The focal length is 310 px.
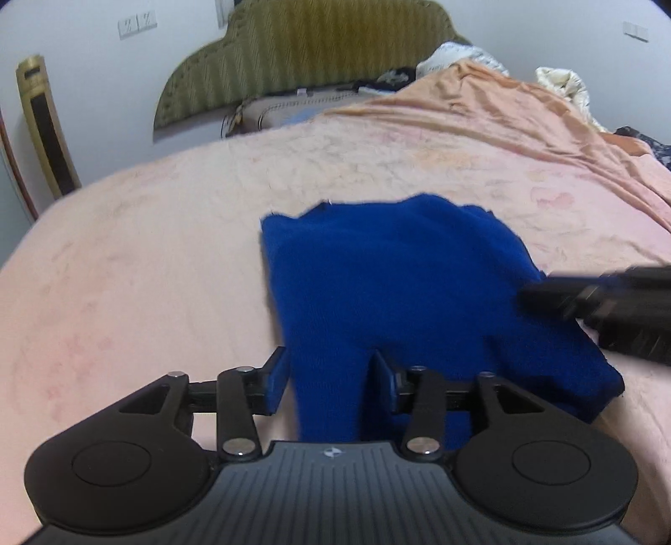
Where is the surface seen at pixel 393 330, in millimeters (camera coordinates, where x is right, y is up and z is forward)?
(31, -27, 162)

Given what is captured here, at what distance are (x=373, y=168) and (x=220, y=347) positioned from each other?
13.07 inches

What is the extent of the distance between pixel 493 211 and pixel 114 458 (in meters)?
0.390

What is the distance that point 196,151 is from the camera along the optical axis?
1.939 feet

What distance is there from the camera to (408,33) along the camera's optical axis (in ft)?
4.432

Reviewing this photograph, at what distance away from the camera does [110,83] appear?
880 mm

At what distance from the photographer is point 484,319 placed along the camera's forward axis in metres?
0.157

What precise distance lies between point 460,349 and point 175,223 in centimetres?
35.9

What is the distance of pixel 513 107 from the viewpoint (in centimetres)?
59.6

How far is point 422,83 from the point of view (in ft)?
2.399

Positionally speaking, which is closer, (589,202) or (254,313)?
(254,313)

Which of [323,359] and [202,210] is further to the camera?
[202,210]

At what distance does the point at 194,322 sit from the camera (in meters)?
0.240

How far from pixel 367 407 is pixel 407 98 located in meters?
0.744

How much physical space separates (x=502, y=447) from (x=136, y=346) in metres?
0.264

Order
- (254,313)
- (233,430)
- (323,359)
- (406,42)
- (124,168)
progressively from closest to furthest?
1. (233,430)
2. (323,359)
3. (254,313)
4. (124,168)
5. (406,42)

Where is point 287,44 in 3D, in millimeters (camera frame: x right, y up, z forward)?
(-217, 1094, 1148)

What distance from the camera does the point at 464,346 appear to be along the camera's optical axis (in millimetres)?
151

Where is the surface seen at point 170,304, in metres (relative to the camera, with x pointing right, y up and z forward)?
(-0.148, -0.022, 0.257)

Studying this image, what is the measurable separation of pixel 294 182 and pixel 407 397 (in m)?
0.373

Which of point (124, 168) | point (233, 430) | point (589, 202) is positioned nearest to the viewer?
point (233, 430)

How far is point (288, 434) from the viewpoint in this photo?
16.5cm

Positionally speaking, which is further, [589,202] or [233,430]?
[589,202]
